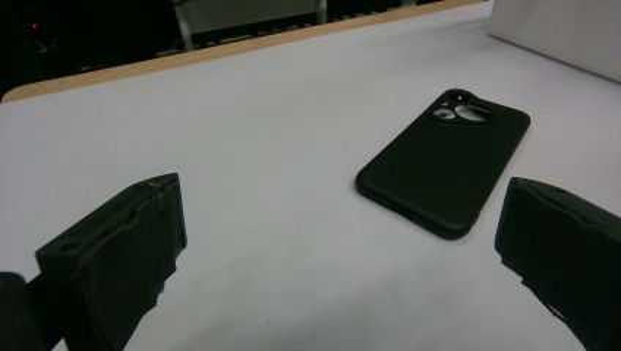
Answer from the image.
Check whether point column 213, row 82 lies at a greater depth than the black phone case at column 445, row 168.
Yes
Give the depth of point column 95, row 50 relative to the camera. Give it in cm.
It's roughly 158.3 centimeters from the lens.
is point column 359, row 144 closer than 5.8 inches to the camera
No
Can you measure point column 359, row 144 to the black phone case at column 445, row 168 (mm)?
My estimate is 68 millimeters.
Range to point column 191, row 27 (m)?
Somewhere near 1.541 meters.
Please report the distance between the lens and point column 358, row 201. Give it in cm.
Close to 20.8 centimeters.
